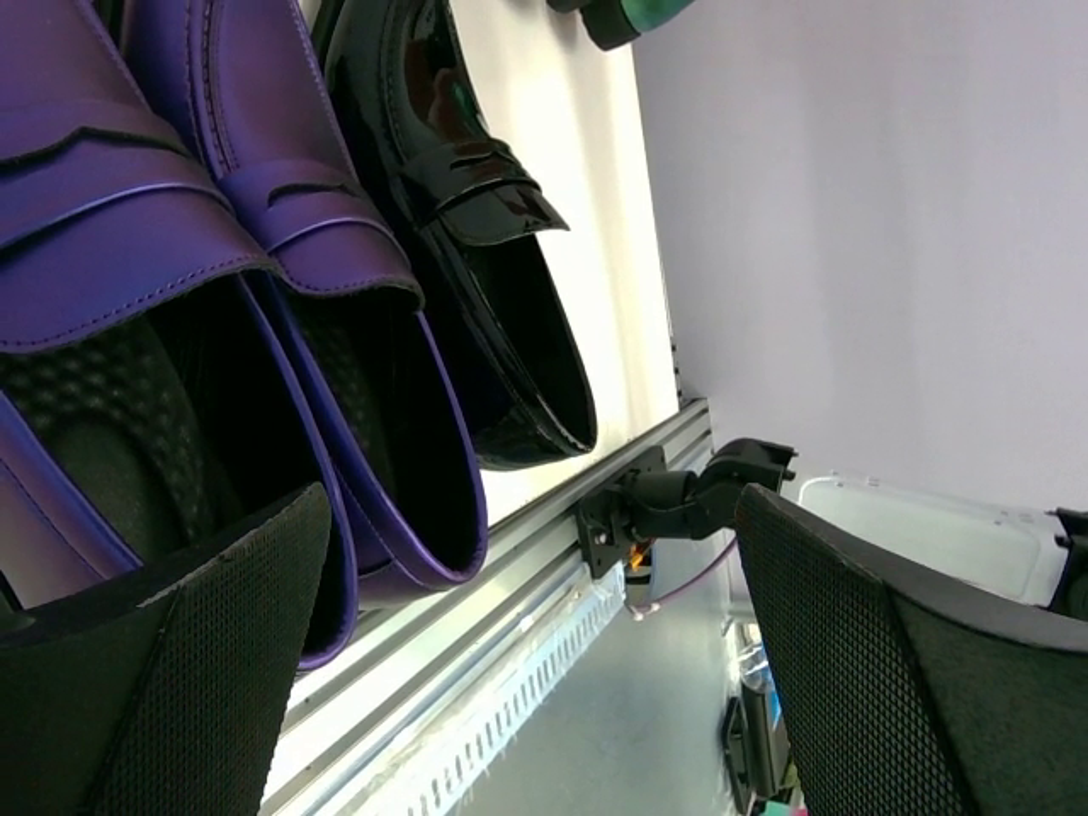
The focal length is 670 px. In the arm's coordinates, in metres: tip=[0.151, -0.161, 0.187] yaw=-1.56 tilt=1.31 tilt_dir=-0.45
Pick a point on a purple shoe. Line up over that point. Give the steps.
Purple shoe: pixel (225, 67)
Where the gripper would land: (165, 503)
Offset right in the image ≈ -0.005 m, after correcting for the viewing angle (in raw pixels, the point is right of the landing spot)
Offset up in the image ≈ 0.151 m
Image right, in the arm's axes = (cos(yaw), sin(yaw)) = (cos(-1.56), sin(-1.56)) = (0.011, -1.000)
Image up, in the arm's axes = (-sin(yaw), cos(yaw)) = (1.000, 0.011)
Move = offset right * image right + offset up * image up = -0.005 * (0.011, -1.000) + 0.151 * (1.000, 0.011) = (0.151, 0.007) m
Goal = tip + move = (0.151, -0.161) + (0.151, 0.007) = (0.302, -0.154) m
Length of the move = sqrt(0.151^2 + 0.007^2) = 0.151 m
Already lined up (within 0.02 m)? 0.151 >= 0.02, so no
